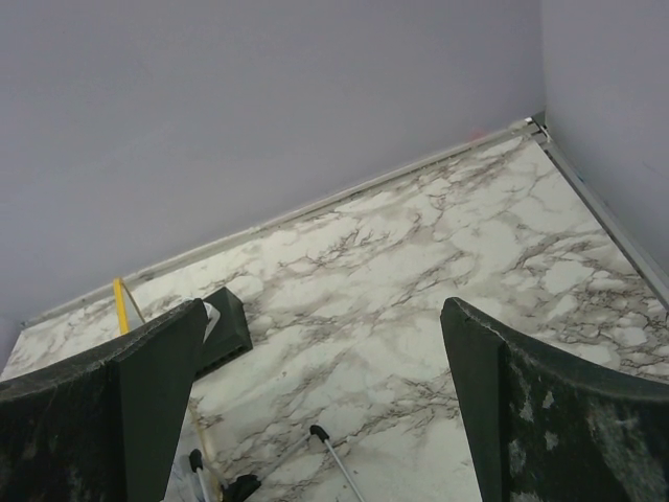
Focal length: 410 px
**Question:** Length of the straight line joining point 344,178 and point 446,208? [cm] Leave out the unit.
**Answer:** 20.5

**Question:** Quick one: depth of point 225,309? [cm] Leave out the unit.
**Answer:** 62.0

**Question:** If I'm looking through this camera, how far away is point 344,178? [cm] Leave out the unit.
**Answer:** 74.9

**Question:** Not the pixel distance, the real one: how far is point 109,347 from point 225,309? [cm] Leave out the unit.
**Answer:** 53.6

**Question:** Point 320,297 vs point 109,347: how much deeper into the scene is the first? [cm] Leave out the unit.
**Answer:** 52.8

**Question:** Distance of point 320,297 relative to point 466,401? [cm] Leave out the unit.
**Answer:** 51.6

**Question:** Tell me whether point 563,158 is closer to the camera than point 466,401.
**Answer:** No

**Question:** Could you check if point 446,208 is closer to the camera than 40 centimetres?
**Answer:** No

